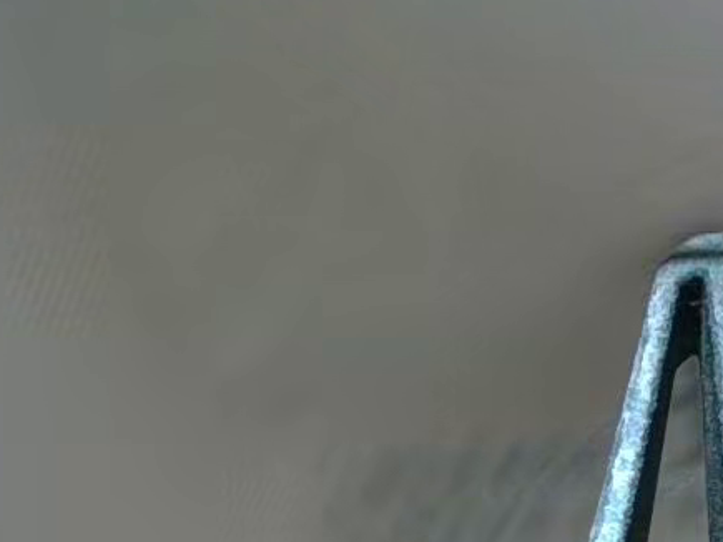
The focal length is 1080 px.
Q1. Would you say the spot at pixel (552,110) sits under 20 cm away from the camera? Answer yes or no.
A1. yes

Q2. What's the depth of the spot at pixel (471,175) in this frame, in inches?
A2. approximately 5.1 in

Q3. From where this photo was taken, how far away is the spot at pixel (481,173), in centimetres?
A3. approximately 12.9 cm

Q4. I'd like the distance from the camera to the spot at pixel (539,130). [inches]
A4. approximately 5.0 in

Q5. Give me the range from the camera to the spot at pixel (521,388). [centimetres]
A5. approximately 14.0 cm

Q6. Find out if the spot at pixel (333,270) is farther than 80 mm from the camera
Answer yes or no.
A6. yes

